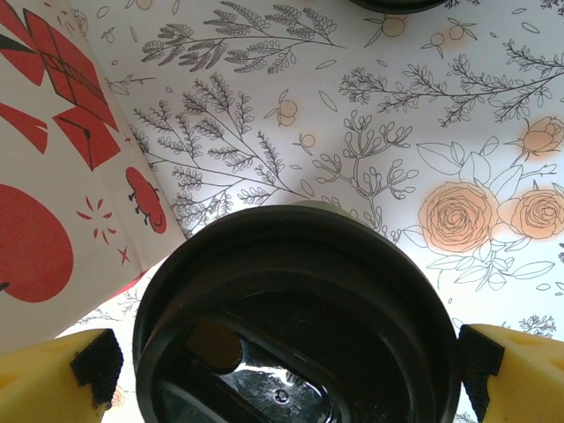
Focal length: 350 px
Of point (x=268, y=313) and point (x=165, y=98), which has the smaller depth? -> Point (x=268, y=313).
Of point (x=115, y=218) and point (x=370, y=153), which has the smaller depth? -> Point (x=115, y=218).
Work out how far point (x=331, y=175) is from the camera's viewpoint. Roughly is fine. -> 19 centimeters.
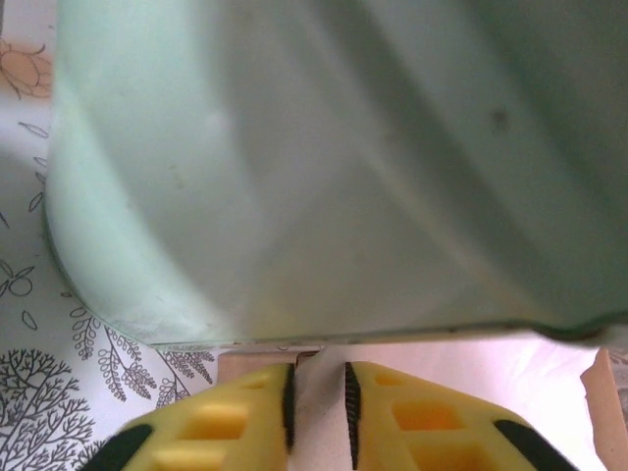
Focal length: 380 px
Of point (x=30, y=205) and point (x=226, y=390), which has the smaller depth? -> Point (x=226, y=390).
Of point (x=22, y=365) and point (x=497, y=381), which has the smaller depth? -> Point (x=22, y=365).
Work out how far point (x=519, y=382) is from the camera's viewpoint. Roughly is fine. -> 18 centimeters.
